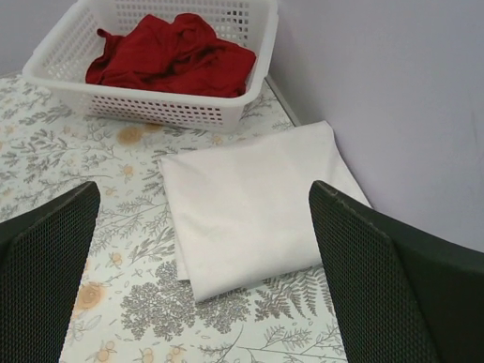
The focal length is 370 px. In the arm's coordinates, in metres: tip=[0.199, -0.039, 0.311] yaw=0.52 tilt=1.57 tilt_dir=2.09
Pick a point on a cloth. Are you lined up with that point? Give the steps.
Cloth: pixel (238, 196)
Going straight down, the gripper lands at: (232, 346)
Offset right in the image: about 0.015 m
Offset up in the image: about 0.165 m
Image right, in the arm's axes = (cos(yaw), sin(yaw)) = (cos(0.52), sin(0.52)) = (0.868, 0.497)
Image up, in the arm's axes = (-sin(yaw), cos(yaw)) = (-0.497, 0.868)
Move = offset right * image right + offset up * image up = 0.015 * (0.868, 0.497) + 0.165 * (-0.497, 0.868) = (-0.069, 0.151) m
Target = tip + move = (0.199, -0.039) + (-0.069, 0.151) = (0.130, 0.112) m
Length of the move = sqrt((-0.069)^2 + 0.151^2) = 0.166 m
Lined up (within 0.02 m)? 0.166 >= 0.02, so no
